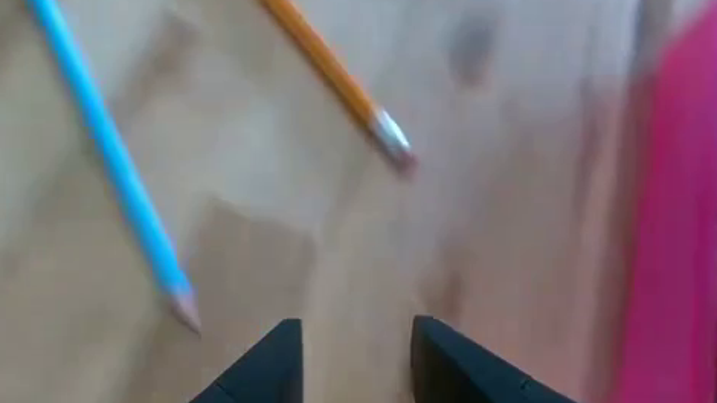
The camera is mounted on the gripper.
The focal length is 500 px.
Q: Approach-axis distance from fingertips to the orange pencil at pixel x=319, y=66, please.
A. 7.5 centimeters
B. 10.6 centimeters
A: B.
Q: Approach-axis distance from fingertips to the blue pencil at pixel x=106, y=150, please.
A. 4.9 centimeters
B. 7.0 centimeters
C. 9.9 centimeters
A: B.
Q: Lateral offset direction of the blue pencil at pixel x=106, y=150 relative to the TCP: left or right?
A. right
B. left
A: B.
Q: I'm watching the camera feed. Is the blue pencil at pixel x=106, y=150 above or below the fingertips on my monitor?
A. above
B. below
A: A.
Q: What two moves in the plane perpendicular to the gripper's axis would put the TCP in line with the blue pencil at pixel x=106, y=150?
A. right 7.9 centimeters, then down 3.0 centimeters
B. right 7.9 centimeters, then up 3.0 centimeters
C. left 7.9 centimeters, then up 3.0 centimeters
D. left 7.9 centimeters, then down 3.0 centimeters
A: C.
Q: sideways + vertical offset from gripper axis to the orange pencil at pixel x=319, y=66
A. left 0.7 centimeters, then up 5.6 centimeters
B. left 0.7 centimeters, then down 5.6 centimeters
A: A.
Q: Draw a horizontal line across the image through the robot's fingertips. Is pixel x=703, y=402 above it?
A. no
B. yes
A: A.
